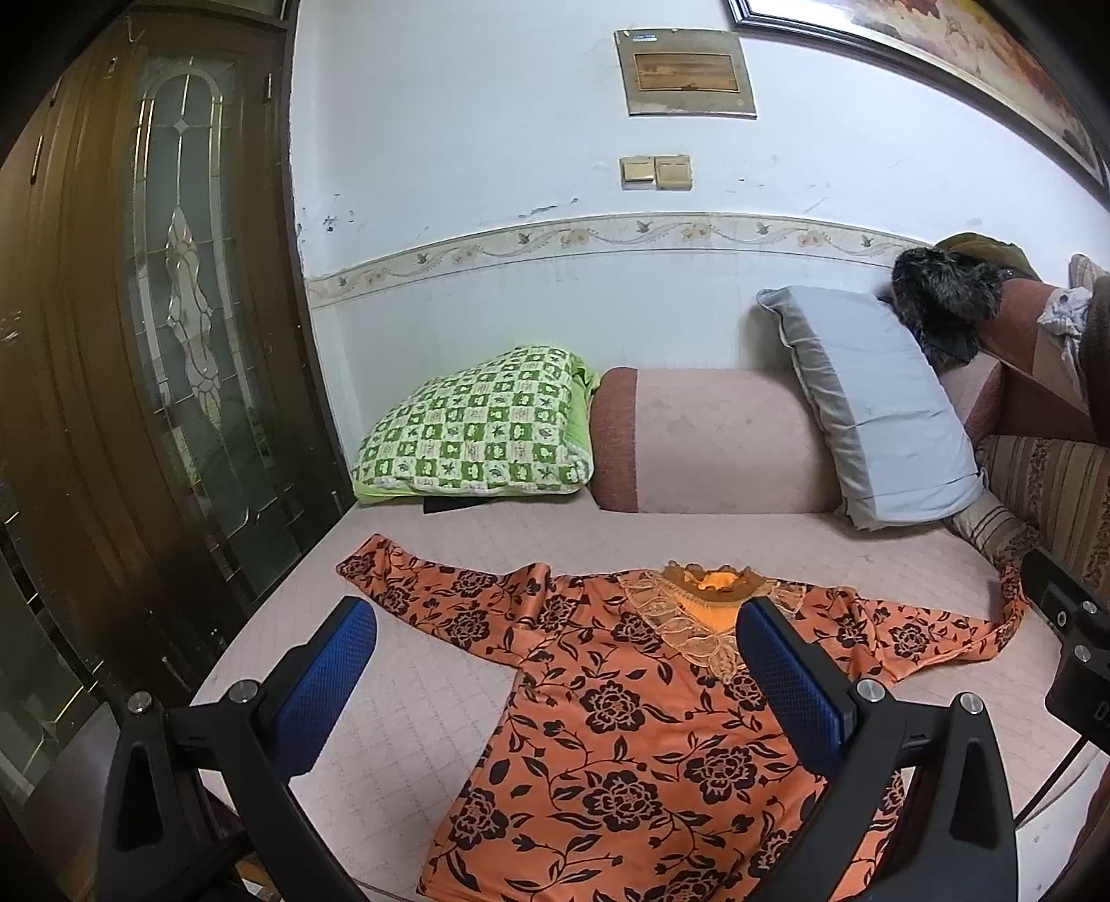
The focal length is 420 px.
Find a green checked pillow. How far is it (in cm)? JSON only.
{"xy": [499, 427], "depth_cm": 81.6}
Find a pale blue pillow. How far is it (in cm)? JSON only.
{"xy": [895, 436], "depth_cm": 58.3}
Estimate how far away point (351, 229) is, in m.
1.012
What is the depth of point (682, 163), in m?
0.777
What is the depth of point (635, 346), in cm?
101.2
